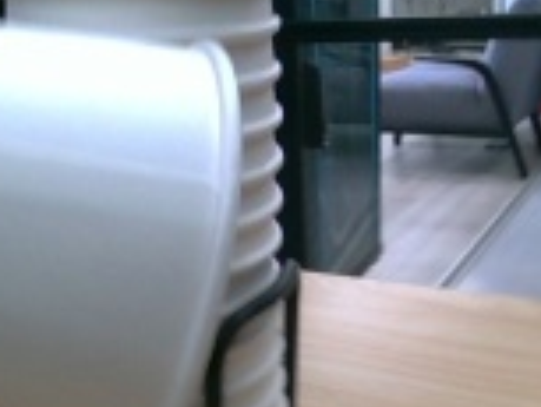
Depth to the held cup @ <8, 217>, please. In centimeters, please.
13.7
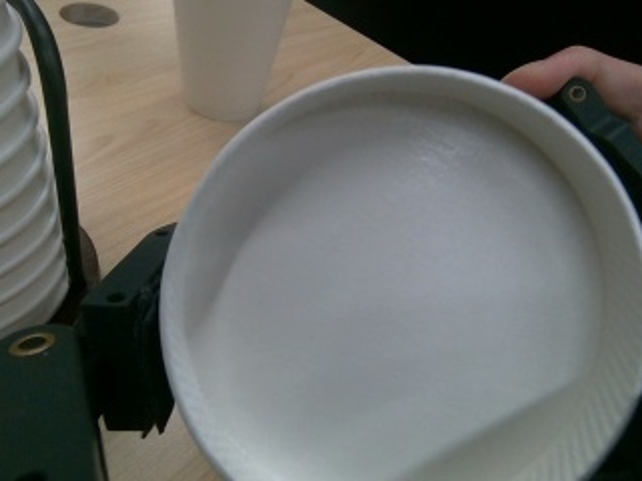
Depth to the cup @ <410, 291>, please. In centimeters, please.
7.7
